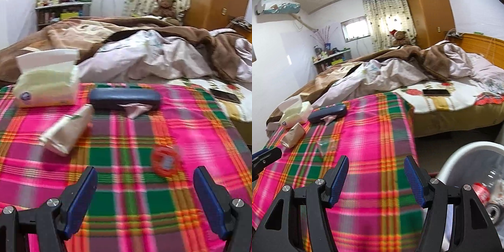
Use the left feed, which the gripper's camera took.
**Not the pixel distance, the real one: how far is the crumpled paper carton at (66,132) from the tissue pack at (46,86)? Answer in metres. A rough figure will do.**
0.13 m

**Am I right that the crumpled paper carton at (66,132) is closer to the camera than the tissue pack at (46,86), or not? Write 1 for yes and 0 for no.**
1

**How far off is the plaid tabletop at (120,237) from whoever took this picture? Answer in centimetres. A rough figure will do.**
16 cm

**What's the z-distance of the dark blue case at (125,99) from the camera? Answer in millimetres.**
316 mm

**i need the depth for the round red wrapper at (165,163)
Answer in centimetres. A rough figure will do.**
22 cm

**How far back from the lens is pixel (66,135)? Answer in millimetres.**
222 mm

